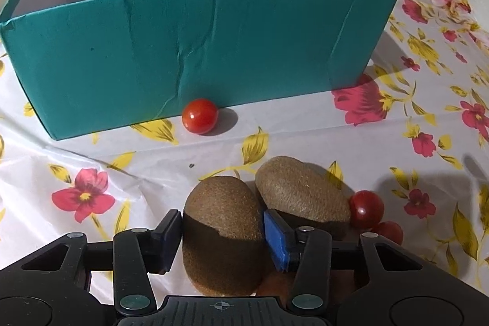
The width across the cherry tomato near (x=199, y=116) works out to 2.6 cm.
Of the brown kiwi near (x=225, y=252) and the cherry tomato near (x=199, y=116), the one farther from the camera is the cherry tomato.
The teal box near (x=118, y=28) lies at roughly 14.4 cm from the camera.
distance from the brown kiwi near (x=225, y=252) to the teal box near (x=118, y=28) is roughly 12.7 cm
